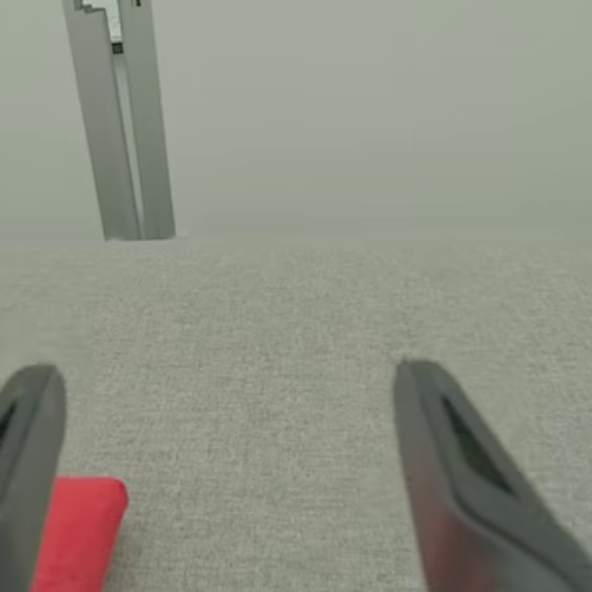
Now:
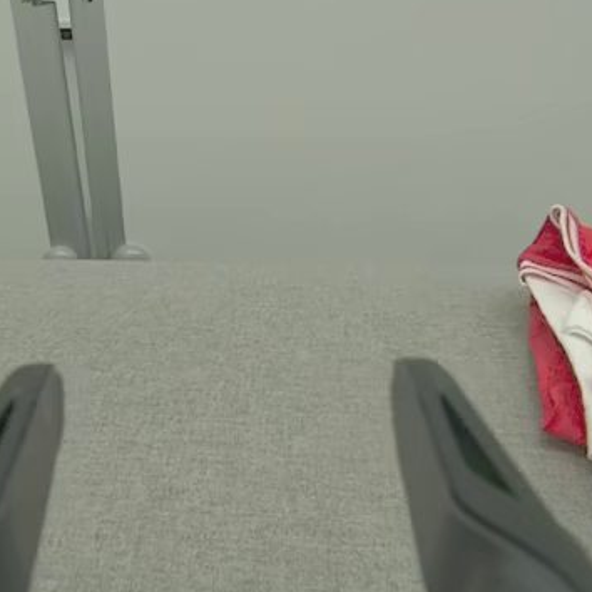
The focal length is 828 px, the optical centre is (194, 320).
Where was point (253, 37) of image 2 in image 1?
[293, 34]
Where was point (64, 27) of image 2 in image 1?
[115, 40]
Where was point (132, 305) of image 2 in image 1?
[209, 271]
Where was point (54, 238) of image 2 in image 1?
[107, 232]
